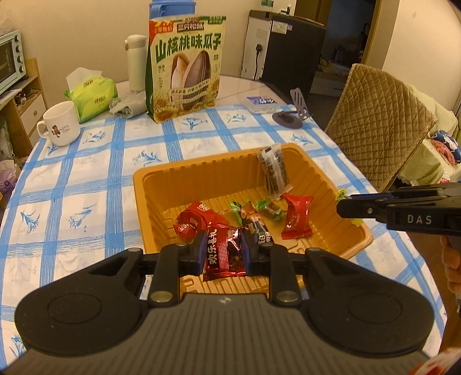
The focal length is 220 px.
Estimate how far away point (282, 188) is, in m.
0.35
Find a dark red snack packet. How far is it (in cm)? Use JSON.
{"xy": [296, 228], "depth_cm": 29.7}
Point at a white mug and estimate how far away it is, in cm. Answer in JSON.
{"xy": [61, 123], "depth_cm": 35.7}
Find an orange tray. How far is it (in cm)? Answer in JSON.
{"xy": [216, 180], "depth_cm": 32.8}
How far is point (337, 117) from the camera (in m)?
0.86
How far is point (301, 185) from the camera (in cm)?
34.8
